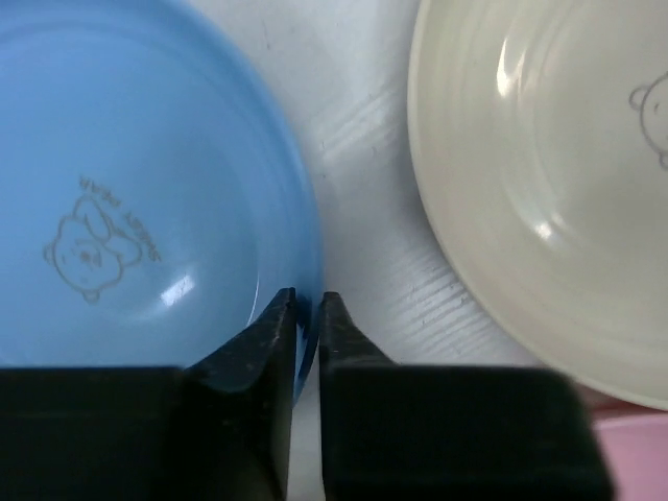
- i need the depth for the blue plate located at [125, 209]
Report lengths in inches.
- The camera is 6.2 inches from the blue plate located at [125, 209].
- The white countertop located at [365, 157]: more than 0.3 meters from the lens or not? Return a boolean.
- False
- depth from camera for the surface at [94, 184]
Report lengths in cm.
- Roughly 15.9 centimeters.
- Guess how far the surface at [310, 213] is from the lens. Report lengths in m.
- Somewhere near 0.154 meters.
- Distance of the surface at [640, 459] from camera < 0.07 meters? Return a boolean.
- False
